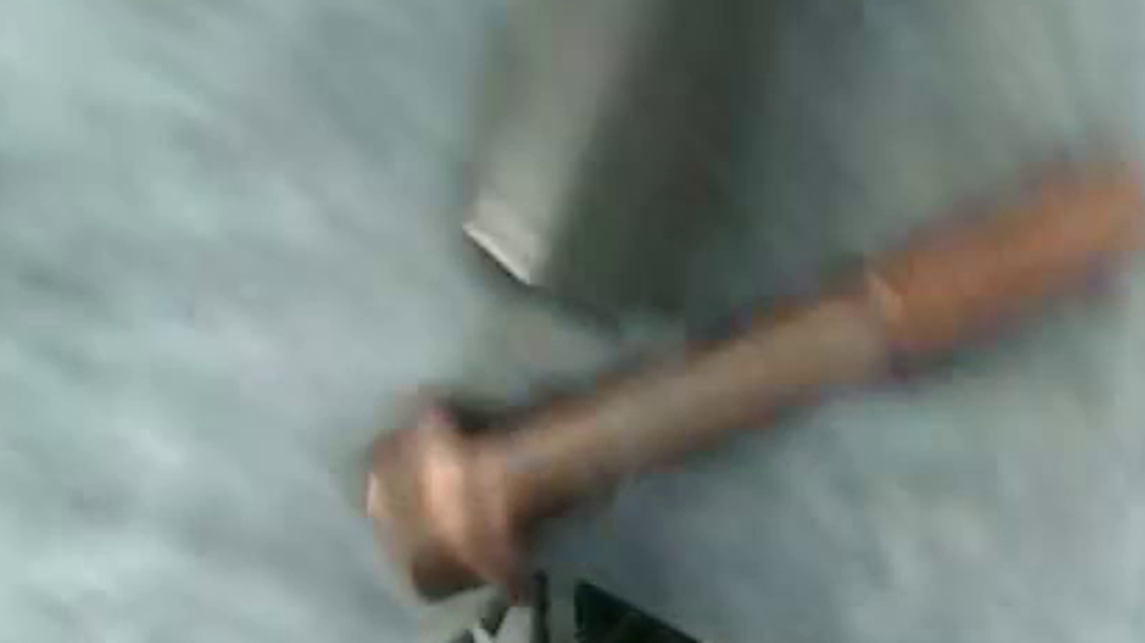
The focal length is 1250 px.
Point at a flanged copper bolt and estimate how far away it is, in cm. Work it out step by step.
Location: (458, 499)
Opposite edges: (381, 530), (1121, 258)
Apparent size = √((1121 - 381)² + (530 - 258)²) = 788 px
True size ≈ 7.1 cm
Distance = focal length · true size / apparent size = 1250 · 7.1 / 788 = 11.3 cm
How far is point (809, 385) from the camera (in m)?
0.114
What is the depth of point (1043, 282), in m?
0.111
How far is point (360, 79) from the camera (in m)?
0.106
